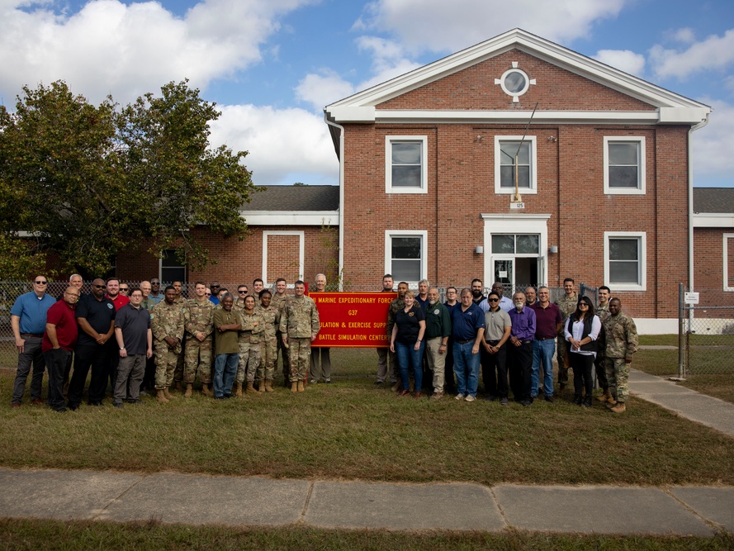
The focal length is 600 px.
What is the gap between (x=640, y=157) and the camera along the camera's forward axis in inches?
785

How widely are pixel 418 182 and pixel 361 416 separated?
12889 millimetres

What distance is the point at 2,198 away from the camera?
15.6 meters

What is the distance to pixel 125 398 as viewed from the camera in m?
8.75

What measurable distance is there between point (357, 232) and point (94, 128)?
828cm

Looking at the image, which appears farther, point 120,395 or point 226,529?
point 120,395

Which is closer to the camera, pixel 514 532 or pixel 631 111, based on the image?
pixel 514 532

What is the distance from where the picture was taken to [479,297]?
9.88 meters

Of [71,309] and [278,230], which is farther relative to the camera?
[278,230]

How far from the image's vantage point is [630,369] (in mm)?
12834

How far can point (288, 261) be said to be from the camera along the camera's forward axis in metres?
20.0

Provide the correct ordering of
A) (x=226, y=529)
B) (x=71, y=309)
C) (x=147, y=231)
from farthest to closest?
(x=147, y=231) → (x=71, y=309) → (x=226, y=529)

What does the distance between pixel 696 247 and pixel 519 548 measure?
1942 centimetres

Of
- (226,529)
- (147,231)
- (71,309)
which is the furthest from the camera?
(147,231)

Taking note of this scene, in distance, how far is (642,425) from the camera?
25.2ft

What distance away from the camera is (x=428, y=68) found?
19.5 meters

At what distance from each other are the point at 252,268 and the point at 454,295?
1192 centimetres

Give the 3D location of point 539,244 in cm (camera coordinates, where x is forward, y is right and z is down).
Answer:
(1973, 568, -103)

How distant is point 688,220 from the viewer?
19767mm

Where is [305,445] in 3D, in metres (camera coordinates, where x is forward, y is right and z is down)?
(6.56, -0.68, 1.87)

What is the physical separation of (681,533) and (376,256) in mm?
15253

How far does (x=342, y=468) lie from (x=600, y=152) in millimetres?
17208

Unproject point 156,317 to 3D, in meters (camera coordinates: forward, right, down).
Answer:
(8.91, -3.16, 0.63)
